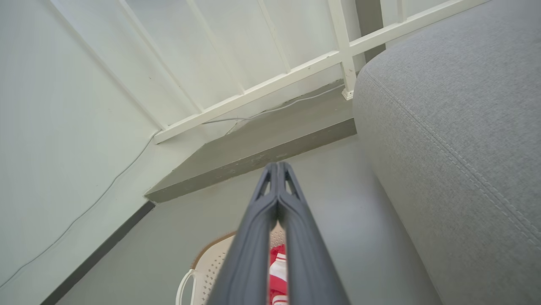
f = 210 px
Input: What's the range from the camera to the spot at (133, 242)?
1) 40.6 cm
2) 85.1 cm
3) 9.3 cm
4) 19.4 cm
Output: 2)
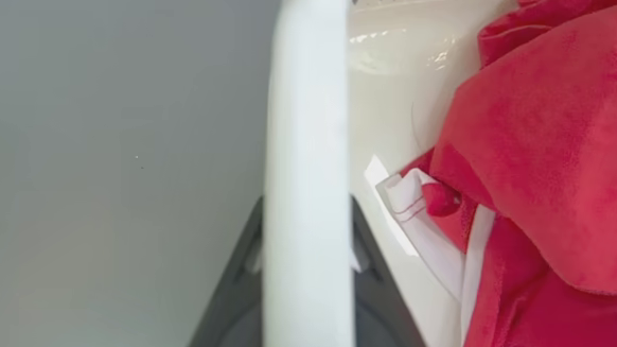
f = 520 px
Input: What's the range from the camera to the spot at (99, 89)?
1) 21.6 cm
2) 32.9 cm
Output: 1)
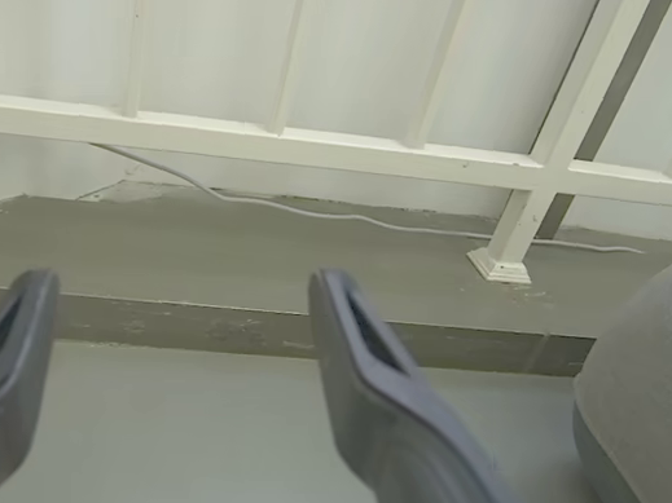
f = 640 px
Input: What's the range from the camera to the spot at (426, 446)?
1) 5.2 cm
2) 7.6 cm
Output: 2)
